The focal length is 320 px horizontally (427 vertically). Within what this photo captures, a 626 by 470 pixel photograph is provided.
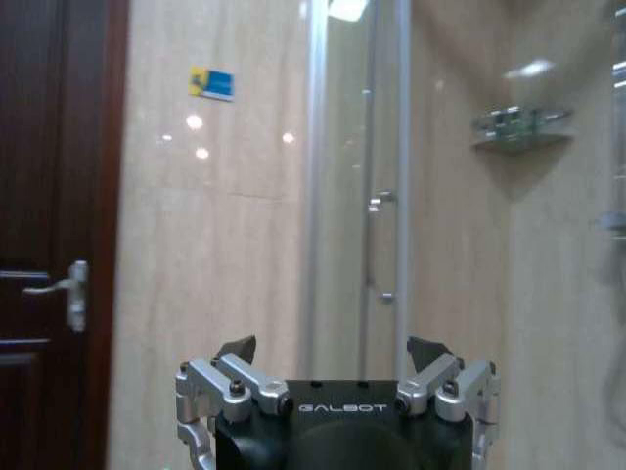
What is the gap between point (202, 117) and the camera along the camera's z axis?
36.33 inches

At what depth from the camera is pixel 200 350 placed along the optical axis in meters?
0.91

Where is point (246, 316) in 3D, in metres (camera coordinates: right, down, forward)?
(-0.209, 0.172, 0.941)

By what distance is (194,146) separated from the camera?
91.4cm

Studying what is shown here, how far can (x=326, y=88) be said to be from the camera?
1.00 metres

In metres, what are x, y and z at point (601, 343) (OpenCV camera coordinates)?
(0.831, 0.230, 0.931)

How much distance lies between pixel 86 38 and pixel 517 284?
5.094ft

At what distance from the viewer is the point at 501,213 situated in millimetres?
1229

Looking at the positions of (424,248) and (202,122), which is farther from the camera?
(424,248)

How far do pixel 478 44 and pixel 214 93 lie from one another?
0.98m

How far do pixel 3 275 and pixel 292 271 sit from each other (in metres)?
0.78

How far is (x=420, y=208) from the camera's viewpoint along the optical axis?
111.4cm

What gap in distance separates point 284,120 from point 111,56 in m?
0.48

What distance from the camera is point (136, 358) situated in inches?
33.65

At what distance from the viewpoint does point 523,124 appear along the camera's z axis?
3.686ft

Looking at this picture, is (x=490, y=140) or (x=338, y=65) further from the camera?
(x=490, y=140)

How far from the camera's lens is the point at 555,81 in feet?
3.68

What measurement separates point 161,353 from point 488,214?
1175 mm

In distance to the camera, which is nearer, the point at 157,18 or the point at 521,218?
the point at 157,18

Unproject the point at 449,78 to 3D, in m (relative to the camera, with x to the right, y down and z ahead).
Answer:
(0.485, -0.441, 1.168)

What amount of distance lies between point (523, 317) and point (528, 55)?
2.464 feet
